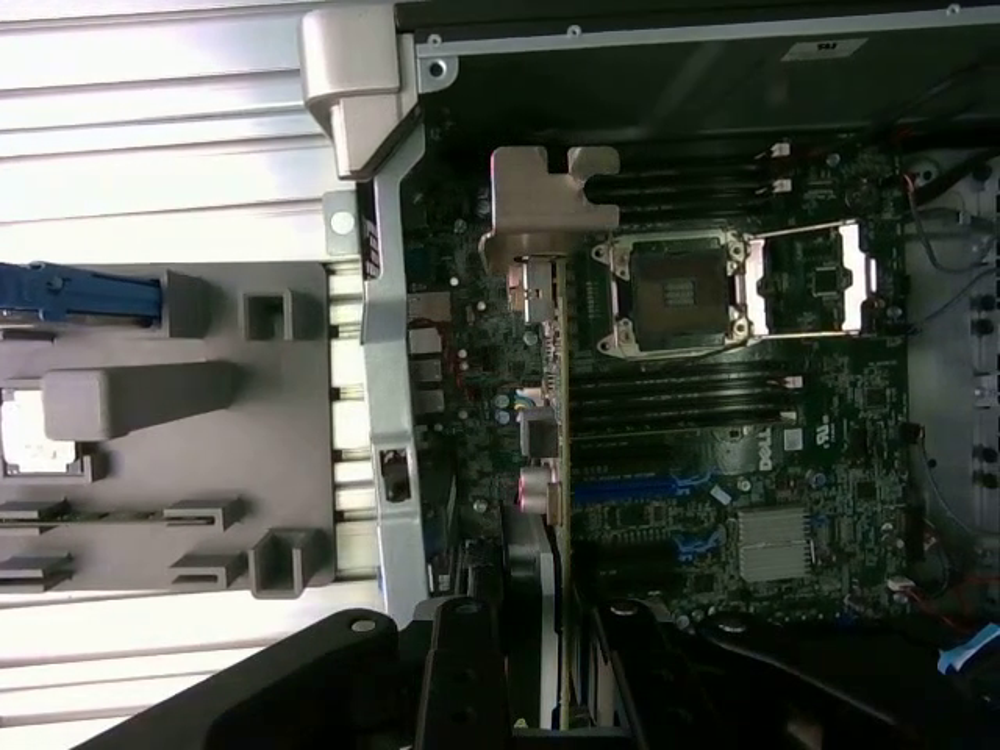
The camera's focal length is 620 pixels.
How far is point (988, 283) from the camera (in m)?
0.385
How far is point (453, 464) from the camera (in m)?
0.365
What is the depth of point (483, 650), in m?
0.093
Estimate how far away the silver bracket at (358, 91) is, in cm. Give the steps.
Real size: about 4.1 cm
Edges: (303, 94), (416, 88)
Size in pixels = sqrt((416 - 303)^2 + (94 - 88)^2) = 113 px
Distance = focal length * real size / size in pixels = 620 * 4.1 / 113 = 22.5 cm
